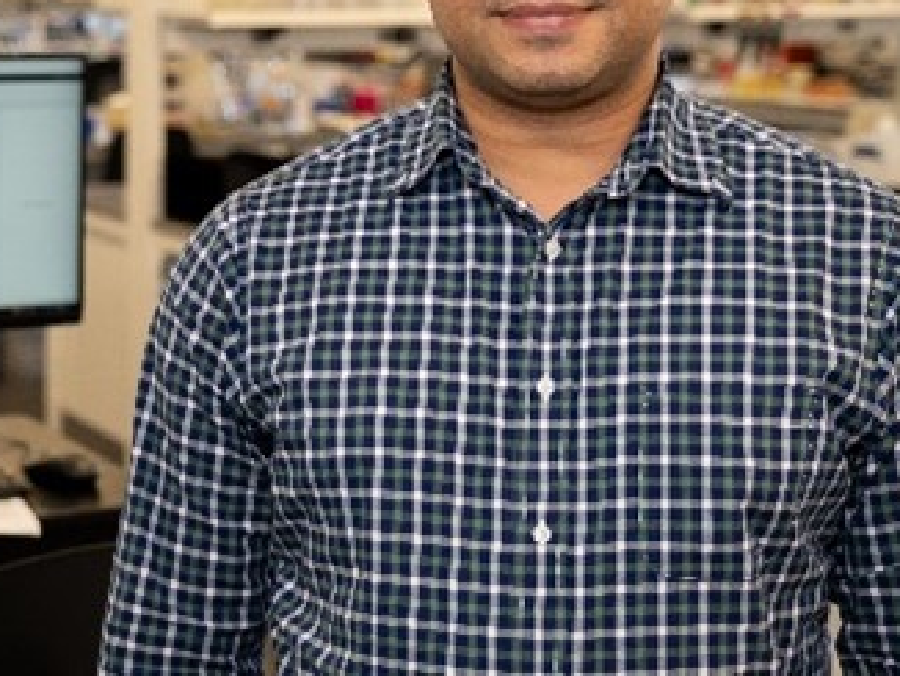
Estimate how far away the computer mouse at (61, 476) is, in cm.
291.8
